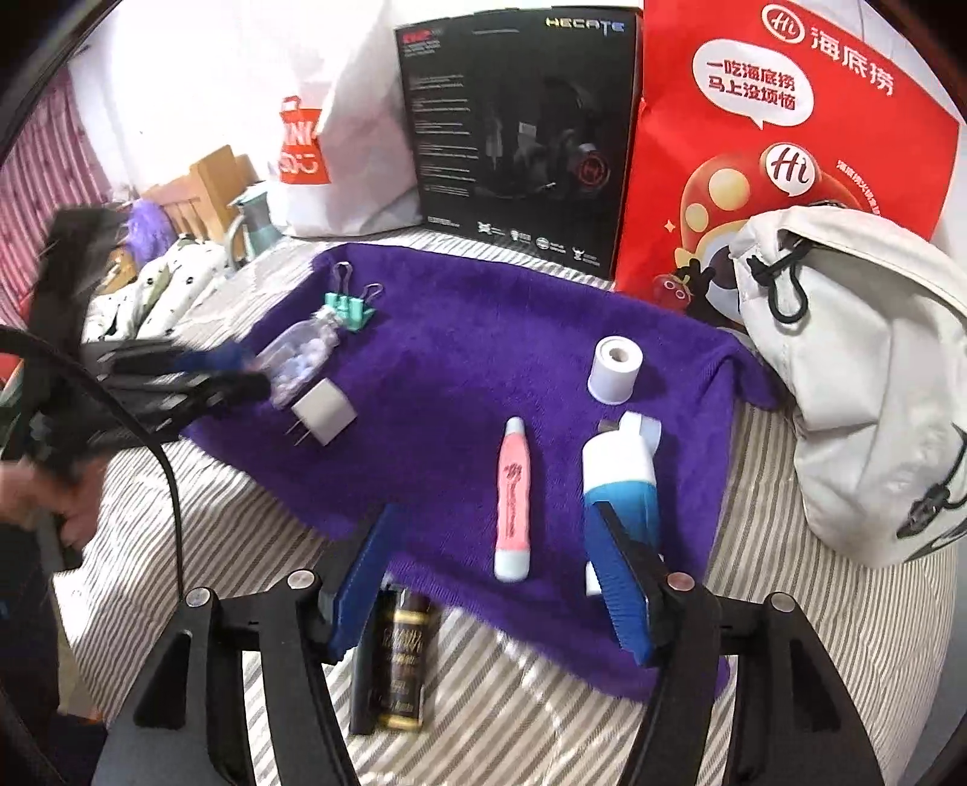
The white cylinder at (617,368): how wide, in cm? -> Around 2.7 centimeters.
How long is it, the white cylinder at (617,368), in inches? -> Around 1.7 inches.
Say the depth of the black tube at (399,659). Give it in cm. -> Around 14.2 centimeters.
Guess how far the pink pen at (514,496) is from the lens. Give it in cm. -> Around 18.0 centimeters.
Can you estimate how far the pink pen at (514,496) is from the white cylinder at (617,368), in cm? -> Around 9.1 centimeters.
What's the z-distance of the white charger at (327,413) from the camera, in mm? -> Around 205 millimeters.
